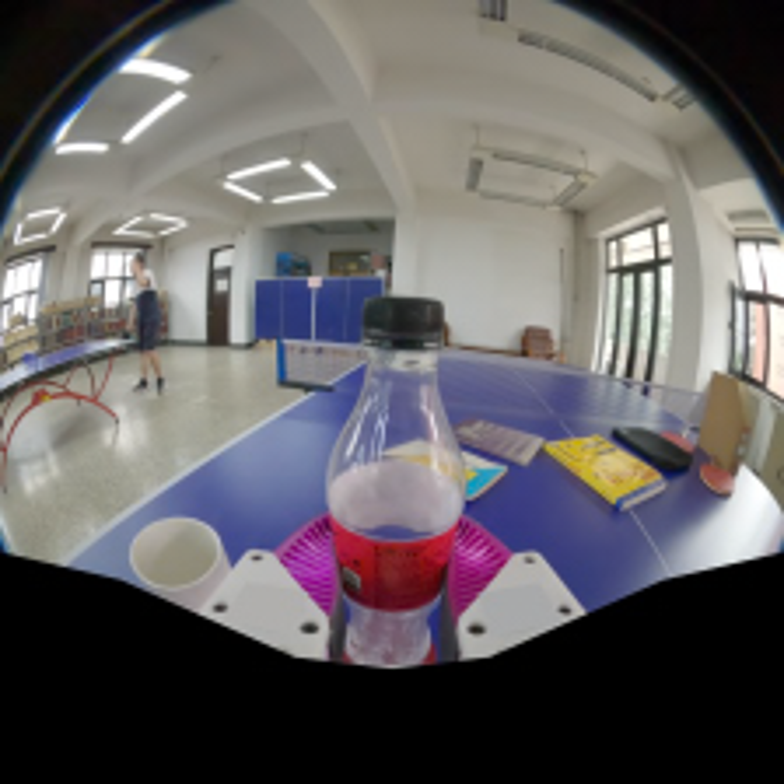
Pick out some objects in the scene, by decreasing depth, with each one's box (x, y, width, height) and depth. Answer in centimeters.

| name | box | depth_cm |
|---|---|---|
| blue partition panel | [256, 280, 28, 60] | 638.9 |
| blue partition panel | [280, 280, 32, 60] | 628.0 |
| blue partition panel | [315, 276, 35, 67] | 625.2 |
| blue partition panel | [343, 276, 42, 67] | 603.6 |
| brown chair | [522, 326, 34, 34] | 541.9 |
| table tennis net | [276, 340, 92, 48] | 99.1 |
| gray book | [455, 420, 87, 46] | 64.5 |
| yellow book | [546, 434, 119, 77] | 45.3 |
| white cup | [130, 518, 101, 91] | 19.4 |

